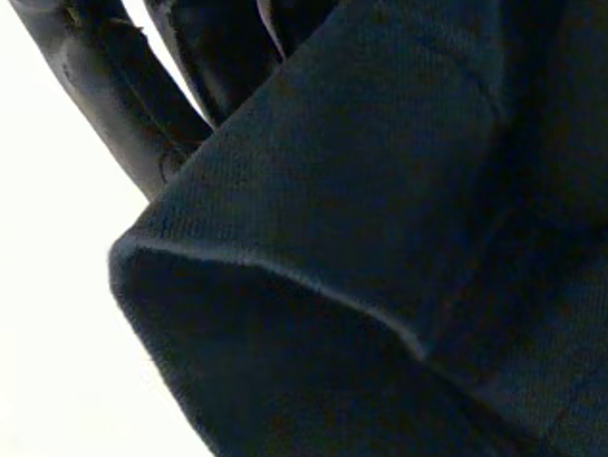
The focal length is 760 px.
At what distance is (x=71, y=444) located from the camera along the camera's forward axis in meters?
0.595

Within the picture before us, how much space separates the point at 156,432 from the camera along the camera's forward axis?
0.597 m

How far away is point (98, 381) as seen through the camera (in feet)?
1.949

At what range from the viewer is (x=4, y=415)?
59.2cm

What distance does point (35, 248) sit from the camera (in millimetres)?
587

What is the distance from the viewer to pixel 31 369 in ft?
1.941

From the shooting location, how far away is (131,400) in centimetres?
59.6

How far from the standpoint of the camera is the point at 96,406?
1.951 feet

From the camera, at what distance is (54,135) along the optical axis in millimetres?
583
